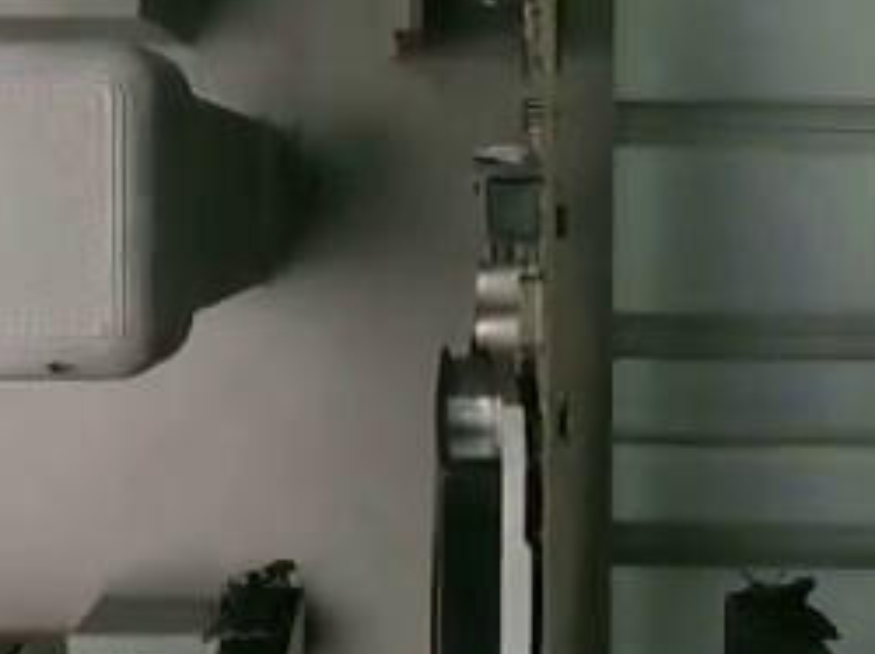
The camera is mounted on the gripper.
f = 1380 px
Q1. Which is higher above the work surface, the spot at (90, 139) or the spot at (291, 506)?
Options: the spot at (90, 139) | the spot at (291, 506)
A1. the spot at (90, 139)

